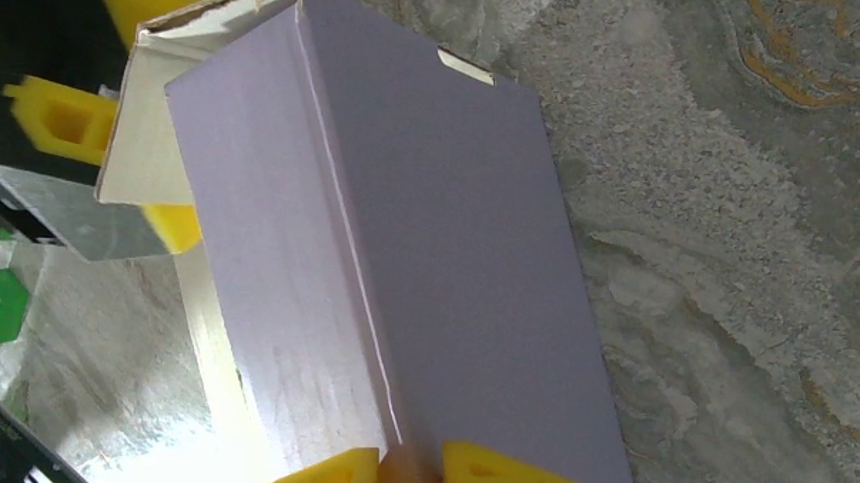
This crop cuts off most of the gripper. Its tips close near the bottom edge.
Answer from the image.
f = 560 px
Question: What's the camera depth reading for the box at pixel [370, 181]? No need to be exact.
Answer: 97 mm

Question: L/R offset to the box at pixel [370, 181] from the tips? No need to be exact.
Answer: Left: 7 mm

